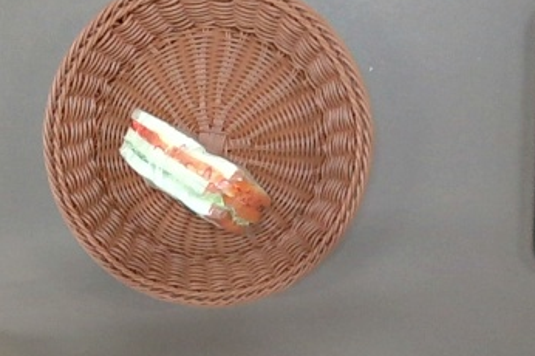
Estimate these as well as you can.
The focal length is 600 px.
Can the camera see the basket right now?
yes
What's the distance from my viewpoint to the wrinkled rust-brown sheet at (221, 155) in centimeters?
No wrinkled rust-brown sheet in view, so I can't say.
